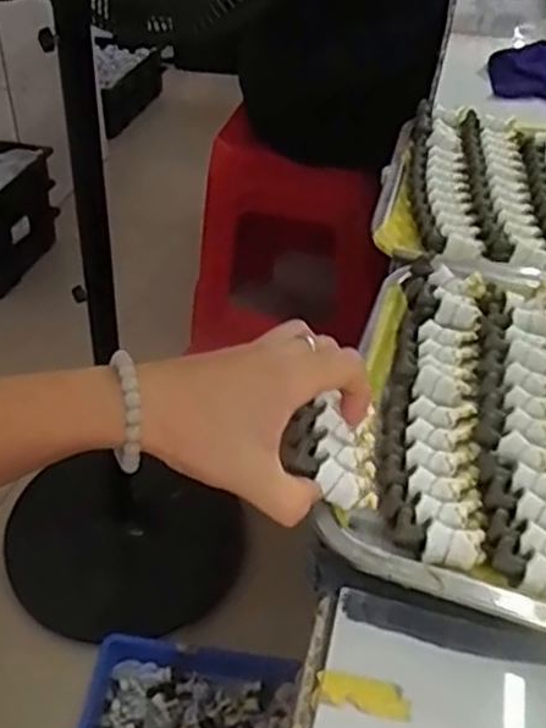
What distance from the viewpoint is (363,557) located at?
389 mm

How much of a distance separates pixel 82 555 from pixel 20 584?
0.340 feet

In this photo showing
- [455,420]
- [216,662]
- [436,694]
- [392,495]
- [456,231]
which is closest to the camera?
[436,694]

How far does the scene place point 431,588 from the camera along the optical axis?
1.237ft

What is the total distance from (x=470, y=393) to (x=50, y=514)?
92.9cm

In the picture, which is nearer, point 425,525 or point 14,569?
point 425,525

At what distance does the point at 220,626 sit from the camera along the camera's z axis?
120.0 cm

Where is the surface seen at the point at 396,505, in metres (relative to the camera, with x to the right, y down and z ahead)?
(0.061, 0.069, 0.408)

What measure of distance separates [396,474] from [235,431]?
0.334 feet

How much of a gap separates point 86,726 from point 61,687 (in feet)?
0.32

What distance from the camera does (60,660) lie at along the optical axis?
1189 mm

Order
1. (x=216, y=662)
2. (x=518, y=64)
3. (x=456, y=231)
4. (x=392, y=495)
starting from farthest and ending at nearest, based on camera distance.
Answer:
1. (x=216, y=662)
2. (x=518, y=64)
3. (x=456, y=231)
4. (x=392, y=495)

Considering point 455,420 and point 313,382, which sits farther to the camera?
point 455,420

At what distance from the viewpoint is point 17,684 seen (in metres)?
1.17

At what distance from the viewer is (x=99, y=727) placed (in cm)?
108.6

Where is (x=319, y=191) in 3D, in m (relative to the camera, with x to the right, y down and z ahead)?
(0.078, -0.300, 1.319)

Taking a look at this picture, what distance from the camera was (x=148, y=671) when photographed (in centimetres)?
115.2

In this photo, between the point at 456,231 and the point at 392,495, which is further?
the point at 456,231

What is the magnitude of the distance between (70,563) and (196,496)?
0.22 meters

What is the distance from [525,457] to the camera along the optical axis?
0.43 m

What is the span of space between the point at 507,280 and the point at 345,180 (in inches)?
30.93

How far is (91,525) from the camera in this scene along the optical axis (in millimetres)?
1250

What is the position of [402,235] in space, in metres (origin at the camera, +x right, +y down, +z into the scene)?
(0.101, -0.103, 0.613)
